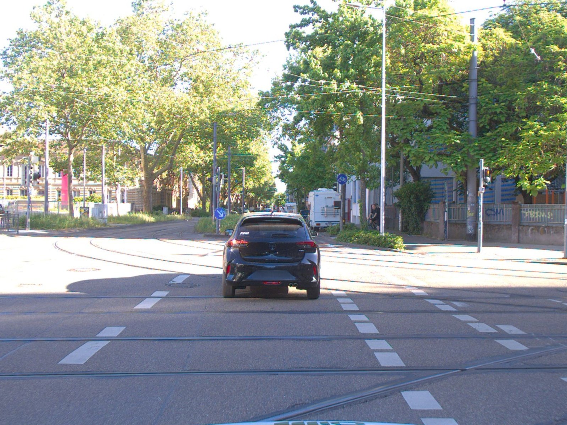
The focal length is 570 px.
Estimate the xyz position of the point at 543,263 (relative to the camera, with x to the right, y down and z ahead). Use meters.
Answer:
(7.84, 1.47, 17.18)

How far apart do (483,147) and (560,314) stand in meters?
24.2

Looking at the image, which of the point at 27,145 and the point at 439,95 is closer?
the point at 439,95

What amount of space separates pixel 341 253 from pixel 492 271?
5.98 m

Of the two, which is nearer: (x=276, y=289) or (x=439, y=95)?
(x=276, y=289)

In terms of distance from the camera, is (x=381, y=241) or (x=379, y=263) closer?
(x=379, y=263)

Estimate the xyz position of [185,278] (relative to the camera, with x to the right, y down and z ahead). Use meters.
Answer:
(-2.13, 1.38, 12.51)

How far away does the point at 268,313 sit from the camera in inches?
334

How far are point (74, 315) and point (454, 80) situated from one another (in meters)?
26.1

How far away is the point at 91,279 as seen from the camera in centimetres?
1237

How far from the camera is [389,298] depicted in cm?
1004

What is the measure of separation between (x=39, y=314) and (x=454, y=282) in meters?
8.07

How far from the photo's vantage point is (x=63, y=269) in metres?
14.5

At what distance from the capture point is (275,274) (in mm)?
8946

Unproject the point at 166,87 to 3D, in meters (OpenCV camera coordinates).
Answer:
(-11.85, -12.07, 57.86)

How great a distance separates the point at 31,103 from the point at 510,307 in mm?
33647

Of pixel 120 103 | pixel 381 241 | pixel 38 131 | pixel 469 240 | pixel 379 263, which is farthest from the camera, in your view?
pixel 38 131

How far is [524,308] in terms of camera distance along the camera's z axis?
9124 millimetres

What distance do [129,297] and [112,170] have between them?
43.4 meters

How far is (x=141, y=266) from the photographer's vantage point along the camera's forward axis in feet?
50.6

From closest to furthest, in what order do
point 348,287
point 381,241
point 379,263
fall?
point 348,287 → point 379,263 → point 381,241

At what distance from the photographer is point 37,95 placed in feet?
123

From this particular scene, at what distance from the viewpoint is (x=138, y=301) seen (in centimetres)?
955
